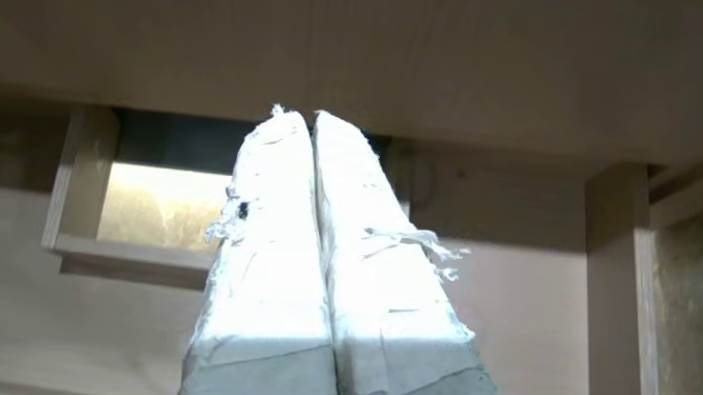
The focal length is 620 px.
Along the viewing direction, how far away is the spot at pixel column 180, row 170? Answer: Somewhere near 827 mm.
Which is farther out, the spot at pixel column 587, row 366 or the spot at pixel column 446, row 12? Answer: the spot at pixel column 587, row 366
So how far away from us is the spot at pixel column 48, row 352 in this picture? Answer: 715 mm.
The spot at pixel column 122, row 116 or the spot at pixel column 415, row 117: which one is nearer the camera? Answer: The nearer one is the spot at pixel column 415, row 117.
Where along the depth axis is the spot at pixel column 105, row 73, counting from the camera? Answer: About 537 mm from the camera.
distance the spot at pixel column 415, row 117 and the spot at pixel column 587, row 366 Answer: roughly 403 mm
